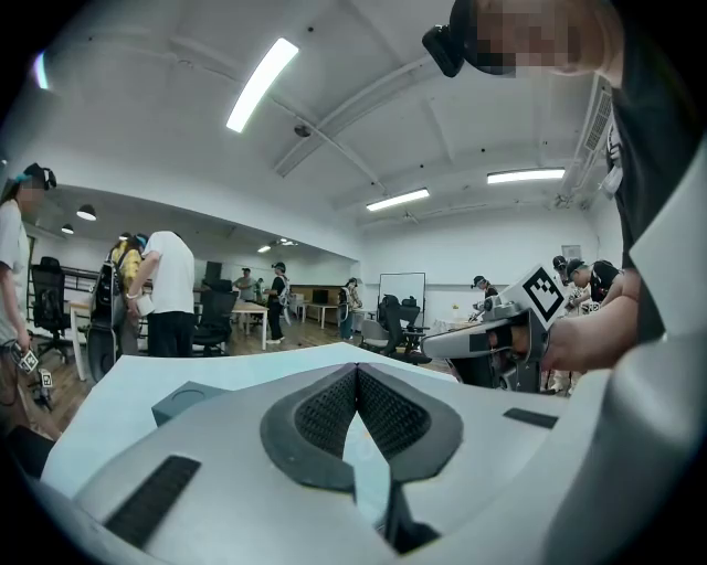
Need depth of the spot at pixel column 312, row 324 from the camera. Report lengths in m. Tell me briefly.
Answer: Roughly 5.20 m from the viewpoint.
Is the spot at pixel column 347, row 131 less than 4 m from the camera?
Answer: Yes.
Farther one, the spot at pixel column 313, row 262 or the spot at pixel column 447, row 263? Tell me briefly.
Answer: The spot at pixel column 313, row 262 is farther.
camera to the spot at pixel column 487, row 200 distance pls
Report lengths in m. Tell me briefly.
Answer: 2.72 m from the camera.
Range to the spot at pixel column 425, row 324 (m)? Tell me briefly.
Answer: The depth is 3.66 m.
